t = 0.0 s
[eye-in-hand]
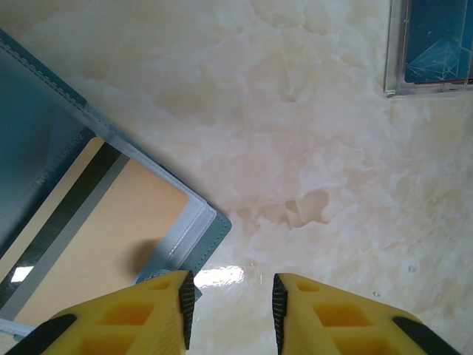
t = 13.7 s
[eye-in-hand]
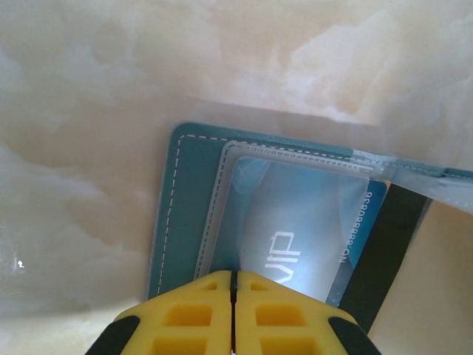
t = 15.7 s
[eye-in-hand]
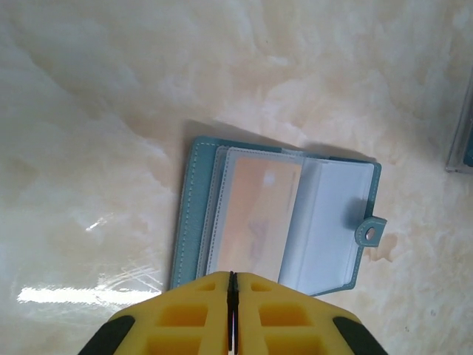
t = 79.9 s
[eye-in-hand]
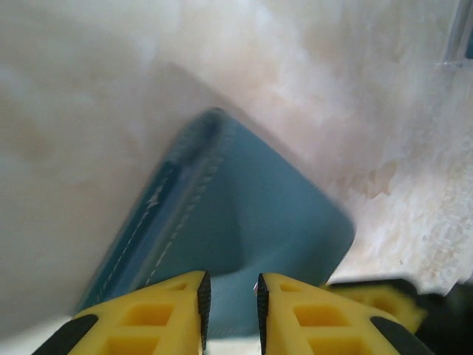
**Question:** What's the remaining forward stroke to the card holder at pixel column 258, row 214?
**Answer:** About 1.5 cm

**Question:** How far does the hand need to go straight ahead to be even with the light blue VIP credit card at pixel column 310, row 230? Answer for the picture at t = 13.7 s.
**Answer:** About 1.2 cm

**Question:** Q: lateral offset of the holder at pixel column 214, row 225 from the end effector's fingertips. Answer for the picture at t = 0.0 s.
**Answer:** 1.1 cm left

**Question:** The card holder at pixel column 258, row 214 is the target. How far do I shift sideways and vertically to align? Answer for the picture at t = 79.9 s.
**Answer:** 0.8 cm right, then 1.8 cm up

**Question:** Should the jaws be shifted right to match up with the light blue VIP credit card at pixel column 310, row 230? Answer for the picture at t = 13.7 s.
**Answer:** Yes

